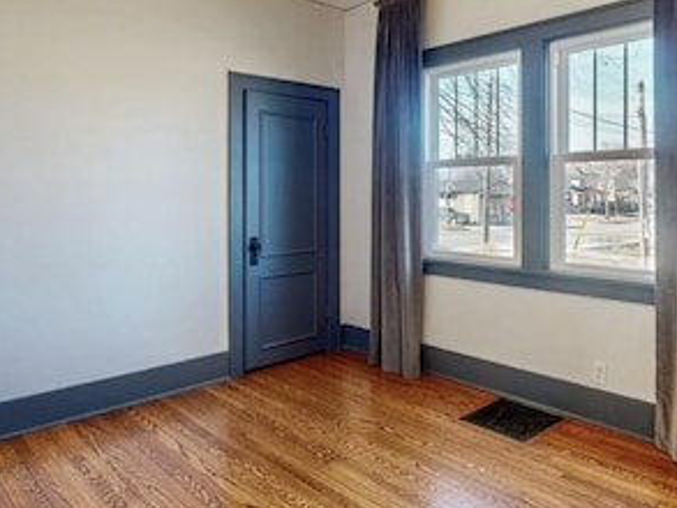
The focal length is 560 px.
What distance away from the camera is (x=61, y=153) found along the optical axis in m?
3.30

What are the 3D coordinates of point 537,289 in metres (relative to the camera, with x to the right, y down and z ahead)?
(1.27, 0.21, 3.62)

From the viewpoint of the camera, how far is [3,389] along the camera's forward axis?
3.24 m

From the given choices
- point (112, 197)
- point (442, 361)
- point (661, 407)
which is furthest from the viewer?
point (442, 361)

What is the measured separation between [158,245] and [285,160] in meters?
1.21

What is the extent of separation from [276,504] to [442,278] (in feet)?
6.96

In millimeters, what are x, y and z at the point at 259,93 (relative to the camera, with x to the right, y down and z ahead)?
(-601, -1247, 4204)

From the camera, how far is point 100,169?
348cm

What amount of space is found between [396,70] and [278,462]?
9.14 ft

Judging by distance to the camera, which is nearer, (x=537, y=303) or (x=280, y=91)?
(x=537, y=303)

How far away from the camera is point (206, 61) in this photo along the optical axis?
3881mm

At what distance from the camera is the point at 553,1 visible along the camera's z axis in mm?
3304

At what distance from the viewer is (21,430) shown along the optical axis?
3323mm

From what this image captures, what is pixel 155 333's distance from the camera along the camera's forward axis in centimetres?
384

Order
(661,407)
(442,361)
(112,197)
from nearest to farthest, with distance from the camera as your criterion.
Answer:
1. (661,407)
2. (112,197)
3. (442,361)

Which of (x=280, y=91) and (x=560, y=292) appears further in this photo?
(x=280, y=91)

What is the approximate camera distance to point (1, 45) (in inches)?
119

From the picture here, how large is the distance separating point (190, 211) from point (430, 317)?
1.92 meters

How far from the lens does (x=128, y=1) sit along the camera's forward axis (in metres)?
3.46

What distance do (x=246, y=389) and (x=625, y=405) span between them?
238 centimetres

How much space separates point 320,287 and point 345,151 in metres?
1.18

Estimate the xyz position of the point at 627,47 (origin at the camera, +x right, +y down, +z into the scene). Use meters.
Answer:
(1.67, -1.21, 3.12)

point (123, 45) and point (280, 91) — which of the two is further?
point (280, 91)
